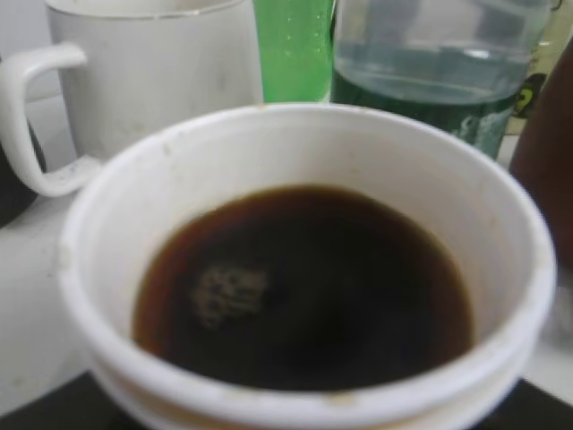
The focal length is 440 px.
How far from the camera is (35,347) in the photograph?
0.143 meters

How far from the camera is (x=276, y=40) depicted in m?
0.258

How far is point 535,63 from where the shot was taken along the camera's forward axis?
0.791 ft

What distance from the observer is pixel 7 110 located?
147mm

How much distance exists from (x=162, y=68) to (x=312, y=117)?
8.4cm

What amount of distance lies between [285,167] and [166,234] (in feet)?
0.107

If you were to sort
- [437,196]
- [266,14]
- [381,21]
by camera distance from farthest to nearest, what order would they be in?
[266,14] > [381,21] > [437,196]

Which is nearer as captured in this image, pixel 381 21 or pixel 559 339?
pixel 381 21

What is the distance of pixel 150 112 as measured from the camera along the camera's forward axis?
0.170m

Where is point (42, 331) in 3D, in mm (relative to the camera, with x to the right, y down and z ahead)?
(-81, 44, 148)

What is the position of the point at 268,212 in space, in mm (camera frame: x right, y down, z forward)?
(-5, 3, 110)

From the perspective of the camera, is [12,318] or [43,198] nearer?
[12,318]

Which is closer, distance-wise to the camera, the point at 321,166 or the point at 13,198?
the point at 321,166

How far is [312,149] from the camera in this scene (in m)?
0.107

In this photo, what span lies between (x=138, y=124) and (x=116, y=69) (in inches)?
0.84

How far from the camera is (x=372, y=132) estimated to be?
10.2 cm

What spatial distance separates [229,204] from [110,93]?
0.285 ft

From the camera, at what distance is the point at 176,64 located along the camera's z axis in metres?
0.163

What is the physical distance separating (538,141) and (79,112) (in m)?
0.182

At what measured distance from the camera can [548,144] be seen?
17.0cm

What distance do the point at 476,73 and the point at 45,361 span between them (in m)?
0.153

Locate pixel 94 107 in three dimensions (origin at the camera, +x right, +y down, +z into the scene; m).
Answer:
(-0.074, -0.035, 0.171)

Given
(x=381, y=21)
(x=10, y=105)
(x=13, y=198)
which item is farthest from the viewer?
(x=13, y=198)
